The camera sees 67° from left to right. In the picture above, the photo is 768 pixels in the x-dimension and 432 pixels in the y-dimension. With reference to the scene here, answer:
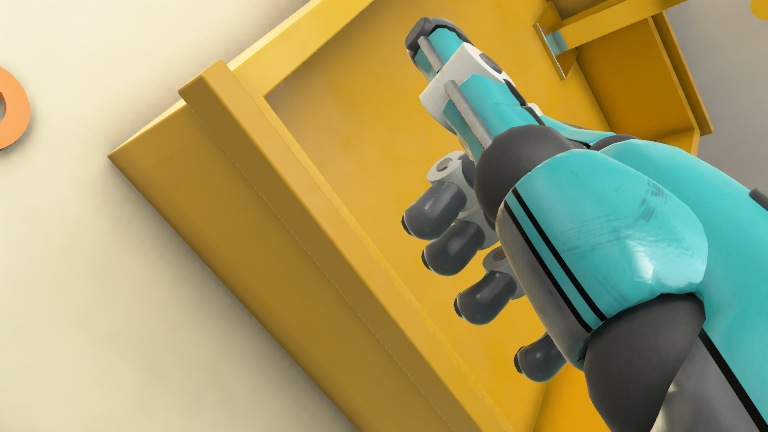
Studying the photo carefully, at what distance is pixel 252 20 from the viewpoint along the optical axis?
1.973 ft

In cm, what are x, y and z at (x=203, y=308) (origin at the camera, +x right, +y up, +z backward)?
(-15.7, -8.0, -50.1)

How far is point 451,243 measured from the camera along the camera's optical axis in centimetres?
12.4

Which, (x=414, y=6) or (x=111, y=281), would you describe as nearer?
(x=111, y=281)

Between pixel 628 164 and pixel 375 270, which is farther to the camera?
pixel 375 270

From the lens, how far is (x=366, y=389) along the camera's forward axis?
20.81 inches

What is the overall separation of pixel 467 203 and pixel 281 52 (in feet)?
1.009

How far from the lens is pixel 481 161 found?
7.7 centimetres

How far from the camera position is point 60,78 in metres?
0.451

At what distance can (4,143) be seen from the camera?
407mm

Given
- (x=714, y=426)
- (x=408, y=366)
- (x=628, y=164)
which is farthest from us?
(x=408, y=366)

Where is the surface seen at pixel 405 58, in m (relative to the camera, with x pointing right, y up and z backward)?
(0.028, 0.204, -0.747)

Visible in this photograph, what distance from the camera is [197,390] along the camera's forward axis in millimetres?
483

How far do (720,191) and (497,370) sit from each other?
2.411 feet

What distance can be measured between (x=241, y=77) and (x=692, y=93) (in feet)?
3.397

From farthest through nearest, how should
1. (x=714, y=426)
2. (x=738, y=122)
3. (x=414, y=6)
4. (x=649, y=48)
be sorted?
(x=738, y=122) > (x=649, y=48) > (x=414, y=6) > (x=714, y=426)

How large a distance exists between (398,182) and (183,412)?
1.140 ft

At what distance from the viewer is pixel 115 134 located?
1.555ft

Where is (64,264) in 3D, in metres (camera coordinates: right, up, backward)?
(-0.237, -0.036, -0.428)

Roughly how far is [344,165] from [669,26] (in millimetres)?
779

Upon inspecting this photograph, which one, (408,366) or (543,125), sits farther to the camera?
(408,366)

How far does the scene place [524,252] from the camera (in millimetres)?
67

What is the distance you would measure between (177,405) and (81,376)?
0.262 ft
